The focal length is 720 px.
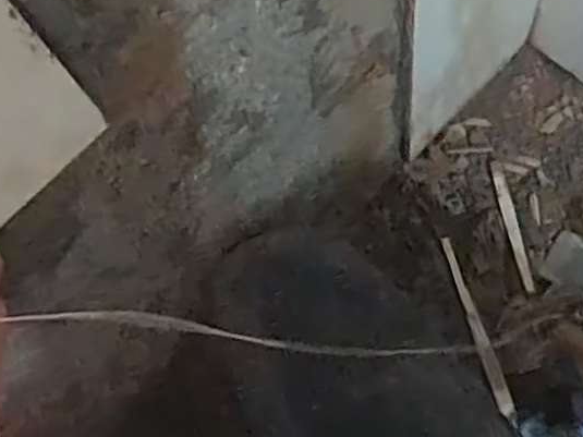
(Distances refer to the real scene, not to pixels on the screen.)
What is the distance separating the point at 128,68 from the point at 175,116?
70 millimetres

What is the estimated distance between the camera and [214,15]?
43.3cm

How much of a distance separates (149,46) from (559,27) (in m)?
0.605

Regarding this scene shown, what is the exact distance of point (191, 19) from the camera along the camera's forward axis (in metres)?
0.417

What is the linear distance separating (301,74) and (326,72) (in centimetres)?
3.6

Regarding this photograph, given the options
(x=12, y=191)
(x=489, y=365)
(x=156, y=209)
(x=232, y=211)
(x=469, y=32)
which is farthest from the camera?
(x=489, y=365)

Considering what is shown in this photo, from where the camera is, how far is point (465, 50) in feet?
2.531

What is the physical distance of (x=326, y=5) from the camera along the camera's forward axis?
0.520 metres

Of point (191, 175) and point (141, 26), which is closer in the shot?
point (141, 26)

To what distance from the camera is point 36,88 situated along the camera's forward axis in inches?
13.22

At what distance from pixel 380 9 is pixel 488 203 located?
0.369 metres

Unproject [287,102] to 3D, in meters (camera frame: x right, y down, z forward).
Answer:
(-0.003, -0.091, 0.575)

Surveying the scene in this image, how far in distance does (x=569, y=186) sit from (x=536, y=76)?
6.10 inches

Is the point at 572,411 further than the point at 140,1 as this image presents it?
Yes

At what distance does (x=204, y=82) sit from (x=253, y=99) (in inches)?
2.68

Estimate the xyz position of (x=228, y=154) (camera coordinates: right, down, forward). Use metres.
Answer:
(-0.047, -0.049, 0.561)

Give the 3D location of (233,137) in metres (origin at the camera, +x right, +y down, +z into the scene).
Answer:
(-0.042, -0.060, 0.548)

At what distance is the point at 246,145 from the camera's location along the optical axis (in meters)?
0.572

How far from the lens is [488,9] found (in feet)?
2.445

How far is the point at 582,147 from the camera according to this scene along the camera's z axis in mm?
903

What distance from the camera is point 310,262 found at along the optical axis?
2.100ft

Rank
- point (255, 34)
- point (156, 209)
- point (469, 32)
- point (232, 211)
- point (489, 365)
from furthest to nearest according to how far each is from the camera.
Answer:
point (489, 365) → point (469, 32) → point (232, 211) → point (156, 209) → point (255, 34)
